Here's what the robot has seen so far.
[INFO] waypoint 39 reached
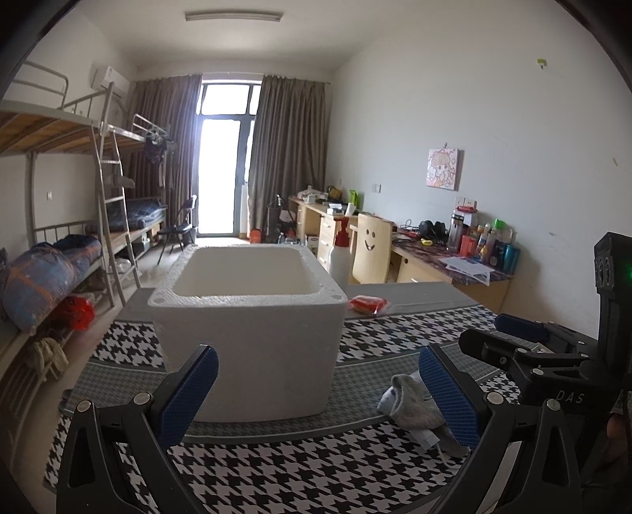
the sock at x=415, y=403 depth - 23.1 cm.
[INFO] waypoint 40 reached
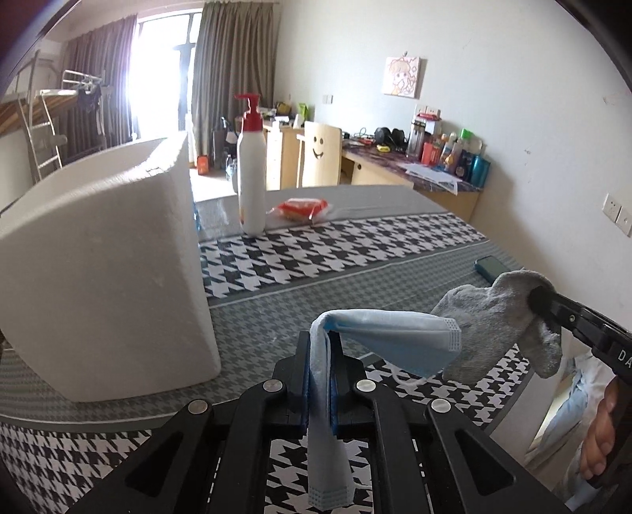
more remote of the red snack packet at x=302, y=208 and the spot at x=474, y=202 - The spot at x=474, y=202.
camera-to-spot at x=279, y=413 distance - 6.8 cm.
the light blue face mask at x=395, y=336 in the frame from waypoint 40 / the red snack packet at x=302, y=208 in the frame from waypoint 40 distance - 30.9 cm.
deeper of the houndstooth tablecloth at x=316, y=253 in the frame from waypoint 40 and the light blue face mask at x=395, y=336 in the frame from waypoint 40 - The houndstooth tablecloth.
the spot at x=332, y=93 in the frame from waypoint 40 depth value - 173.9 cm.
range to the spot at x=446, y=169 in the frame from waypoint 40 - 97.6 cm.
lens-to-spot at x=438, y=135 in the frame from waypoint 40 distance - 103.2 cm.
